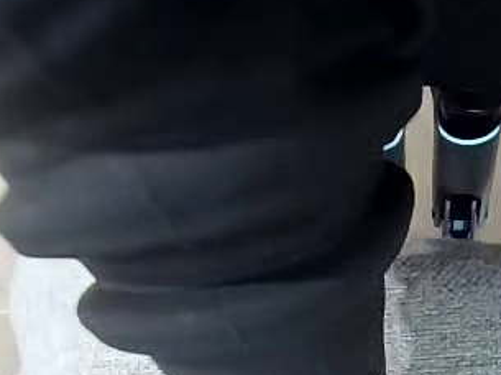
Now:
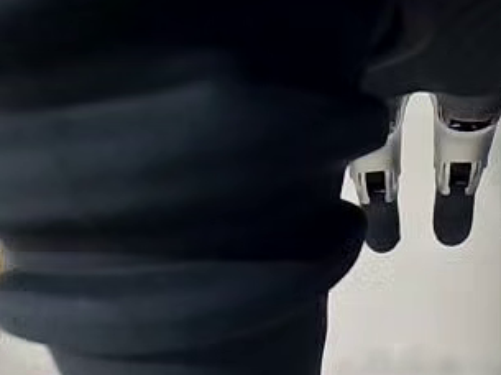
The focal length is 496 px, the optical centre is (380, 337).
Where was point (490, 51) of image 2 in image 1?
on the gripper
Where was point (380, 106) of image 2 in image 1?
on the gripper
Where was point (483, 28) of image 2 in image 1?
on the gripper
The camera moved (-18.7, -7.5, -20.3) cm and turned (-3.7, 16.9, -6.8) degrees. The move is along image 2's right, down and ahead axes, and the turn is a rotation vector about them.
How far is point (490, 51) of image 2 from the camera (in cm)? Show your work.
In image 1: it moves with the camera, so can't triangulate
Depth ≈ 7.3 cm
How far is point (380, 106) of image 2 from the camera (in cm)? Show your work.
In image 1: it moves with the camera, so can't triangulate
Depth ≈ 6.1 cm
